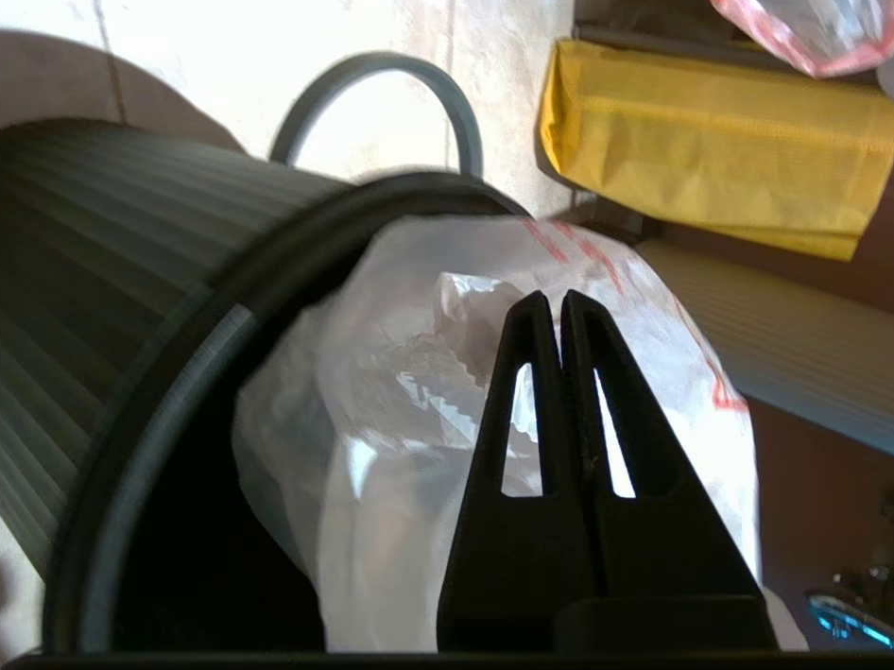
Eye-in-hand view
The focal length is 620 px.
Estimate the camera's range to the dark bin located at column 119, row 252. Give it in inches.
8.4 in.
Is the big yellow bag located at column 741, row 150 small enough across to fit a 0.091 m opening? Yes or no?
No.
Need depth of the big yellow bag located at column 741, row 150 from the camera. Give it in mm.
629 mm.
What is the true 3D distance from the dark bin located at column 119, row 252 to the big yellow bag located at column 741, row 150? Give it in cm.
58.7 cm.
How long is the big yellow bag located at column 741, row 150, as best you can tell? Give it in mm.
366 mm.
